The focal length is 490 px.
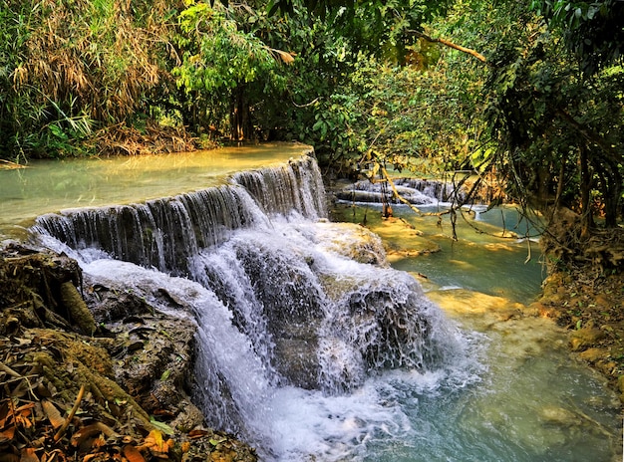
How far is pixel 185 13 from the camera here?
9297 mm

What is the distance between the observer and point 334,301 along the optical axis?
5.84m

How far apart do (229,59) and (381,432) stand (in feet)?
23.8

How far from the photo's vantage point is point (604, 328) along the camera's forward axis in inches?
232

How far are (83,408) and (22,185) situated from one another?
549 cm

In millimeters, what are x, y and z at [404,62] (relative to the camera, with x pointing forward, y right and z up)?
(5566, 1054, 1931)

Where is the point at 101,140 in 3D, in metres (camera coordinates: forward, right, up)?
(9.53, -4.13, 1.77)

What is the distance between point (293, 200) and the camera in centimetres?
851

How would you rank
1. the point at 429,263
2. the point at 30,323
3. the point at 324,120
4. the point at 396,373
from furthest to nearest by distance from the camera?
the point at 324,120 → the point at 429,263 → the point at 396,373 → the point at 30,323

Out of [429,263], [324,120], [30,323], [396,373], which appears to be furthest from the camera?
[324,120]

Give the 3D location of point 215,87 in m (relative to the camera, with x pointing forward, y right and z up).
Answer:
(9.54, -1.88, 2.82)

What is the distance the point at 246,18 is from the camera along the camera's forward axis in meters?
10.8

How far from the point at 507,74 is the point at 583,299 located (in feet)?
11.0

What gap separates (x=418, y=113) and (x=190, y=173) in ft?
13.0

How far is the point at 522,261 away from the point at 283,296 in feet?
18.4

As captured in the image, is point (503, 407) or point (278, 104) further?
point (278, 104)

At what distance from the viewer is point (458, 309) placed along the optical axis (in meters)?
6.92

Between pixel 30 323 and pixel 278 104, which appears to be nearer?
pixel 30 323

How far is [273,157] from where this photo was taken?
9.39m

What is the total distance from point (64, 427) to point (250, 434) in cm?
265

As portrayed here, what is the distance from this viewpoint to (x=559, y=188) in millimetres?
6828

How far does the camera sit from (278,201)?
313 inches

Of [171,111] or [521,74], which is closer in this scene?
[521,74]
